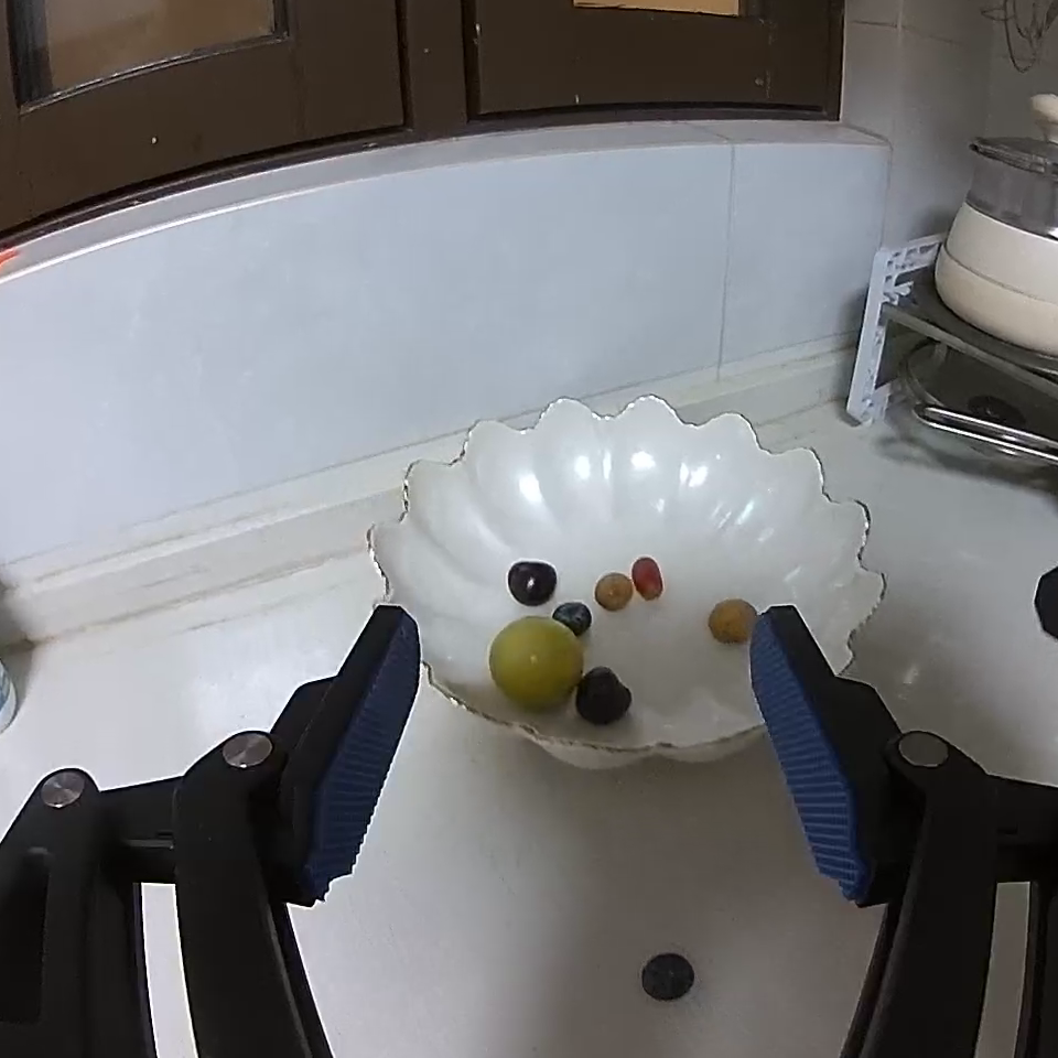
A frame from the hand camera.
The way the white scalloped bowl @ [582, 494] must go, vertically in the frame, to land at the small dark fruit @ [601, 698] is down.
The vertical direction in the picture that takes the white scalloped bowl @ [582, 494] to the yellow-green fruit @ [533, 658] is down.
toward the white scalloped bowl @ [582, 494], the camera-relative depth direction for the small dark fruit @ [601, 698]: farther
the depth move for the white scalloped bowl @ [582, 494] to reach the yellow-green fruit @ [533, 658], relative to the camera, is closer
